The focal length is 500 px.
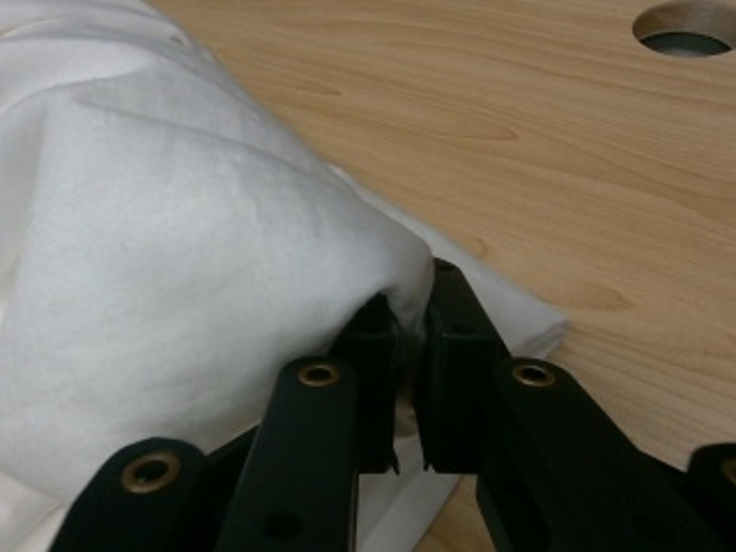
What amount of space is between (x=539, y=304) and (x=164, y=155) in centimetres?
12.7

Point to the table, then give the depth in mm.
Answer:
[608,173], 205 mm

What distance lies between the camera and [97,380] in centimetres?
8.4

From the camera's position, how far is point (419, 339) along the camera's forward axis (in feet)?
0.296

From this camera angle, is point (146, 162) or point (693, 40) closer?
point (146, 162)

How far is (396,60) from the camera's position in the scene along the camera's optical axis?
276 mm

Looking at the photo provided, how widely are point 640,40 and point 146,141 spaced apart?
0.265 meters

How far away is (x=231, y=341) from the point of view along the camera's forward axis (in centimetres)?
8.4

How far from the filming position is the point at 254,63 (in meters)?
0.301

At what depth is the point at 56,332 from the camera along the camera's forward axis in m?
0.084

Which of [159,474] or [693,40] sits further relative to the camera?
[693,40]

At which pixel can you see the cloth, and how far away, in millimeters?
[148,254], 84 millimeters

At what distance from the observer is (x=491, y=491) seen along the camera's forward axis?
0.075 m

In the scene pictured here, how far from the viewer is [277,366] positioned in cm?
8.5

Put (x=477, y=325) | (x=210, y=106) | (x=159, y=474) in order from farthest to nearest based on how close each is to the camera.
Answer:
(x=210, y=106) > (x=477, y=325) > (x=159, y=474)

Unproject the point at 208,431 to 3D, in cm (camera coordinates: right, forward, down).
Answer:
(-2.8, 8.7, 2.7)

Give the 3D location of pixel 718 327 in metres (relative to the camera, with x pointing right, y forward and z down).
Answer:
(0.111, 0.162, 0.016)

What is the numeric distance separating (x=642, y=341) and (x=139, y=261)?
0.151m

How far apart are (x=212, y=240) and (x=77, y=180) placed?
0.028m
